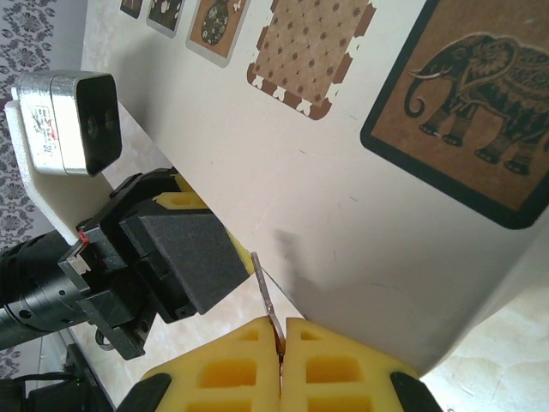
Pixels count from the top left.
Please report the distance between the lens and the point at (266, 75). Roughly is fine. 110 mm
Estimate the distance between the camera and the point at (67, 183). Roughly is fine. 164 mm
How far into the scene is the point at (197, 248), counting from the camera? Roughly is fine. 152 mm
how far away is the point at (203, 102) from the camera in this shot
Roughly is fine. 134 mm
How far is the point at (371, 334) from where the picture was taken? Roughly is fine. 81 mm
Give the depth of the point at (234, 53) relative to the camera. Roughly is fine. 121 mm
